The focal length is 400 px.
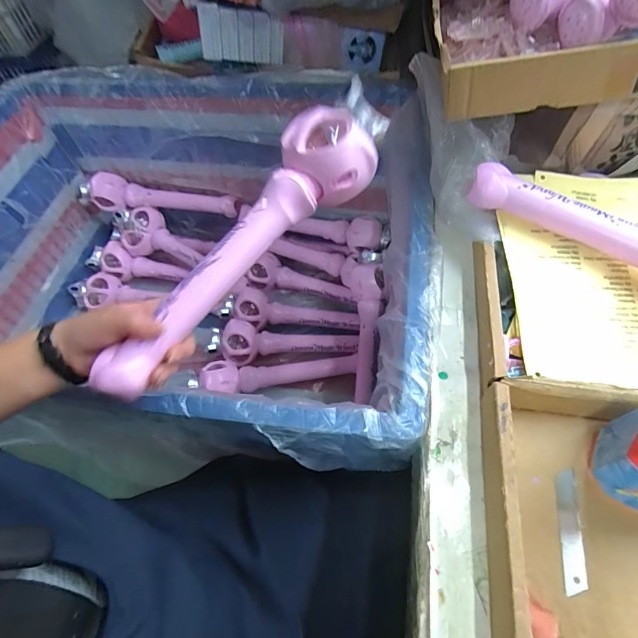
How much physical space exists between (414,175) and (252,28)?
404 mm

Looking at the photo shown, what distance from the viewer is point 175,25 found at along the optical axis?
751mm

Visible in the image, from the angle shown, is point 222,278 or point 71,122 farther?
point 71,122

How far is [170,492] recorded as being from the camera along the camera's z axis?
1.662ft

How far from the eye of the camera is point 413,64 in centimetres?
50.0

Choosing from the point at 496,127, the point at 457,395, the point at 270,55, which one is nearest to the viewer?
the point at 457,395

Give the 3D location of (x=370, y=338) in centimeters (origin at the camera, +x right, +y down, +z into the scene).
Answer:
(10.2, 3.9, 79.7)

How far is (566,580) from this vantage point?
1.069 ft

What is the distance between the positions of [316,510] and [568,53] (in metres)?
0.527

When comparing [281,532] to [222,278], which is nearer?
[222,278]

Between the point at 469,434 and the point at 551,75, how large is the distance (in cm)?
35.6

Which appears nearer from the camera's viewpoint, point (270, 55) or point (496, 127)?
point (496, 127)

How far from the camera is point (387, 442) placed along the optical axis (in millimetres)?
379

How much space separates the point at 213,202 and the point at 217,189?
33mm

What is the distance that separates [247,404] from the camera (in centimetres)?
40.6

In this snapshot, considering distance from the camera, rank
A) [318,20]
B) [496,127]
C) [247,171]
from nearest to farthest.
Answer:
[496,127]
[318,20]
[247,171]

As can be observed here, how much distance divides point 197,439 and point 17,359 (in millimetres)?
250

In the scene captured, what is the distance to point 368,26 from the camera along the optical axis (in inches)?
26.91

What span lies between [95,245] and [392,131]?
0.725 m

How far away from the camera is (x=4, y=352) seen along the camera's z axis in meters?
0.350

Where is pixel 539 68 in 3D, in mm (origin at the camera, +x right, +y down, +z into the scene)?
(208, -237, 376)

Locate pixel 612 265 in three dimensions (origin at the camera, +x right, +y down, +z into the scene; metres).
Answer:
(0.314, -0.057, 0.425)

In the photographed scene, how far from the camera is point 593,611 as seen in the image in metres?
0.314
